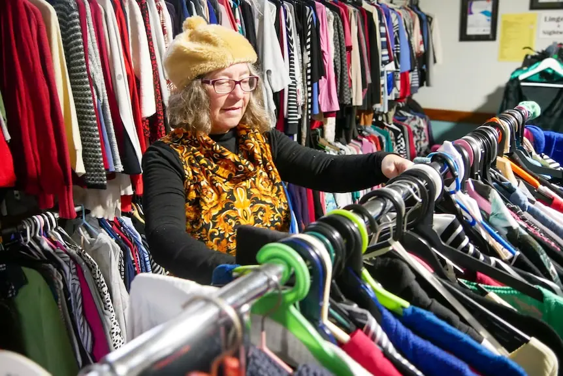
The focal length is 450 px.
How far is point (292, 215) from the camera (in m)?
1.283
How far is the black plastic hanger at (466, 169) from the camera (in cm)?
90.4
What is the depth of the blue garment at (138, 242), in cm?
160.4
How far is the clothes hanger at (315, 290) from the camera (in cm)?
49.4
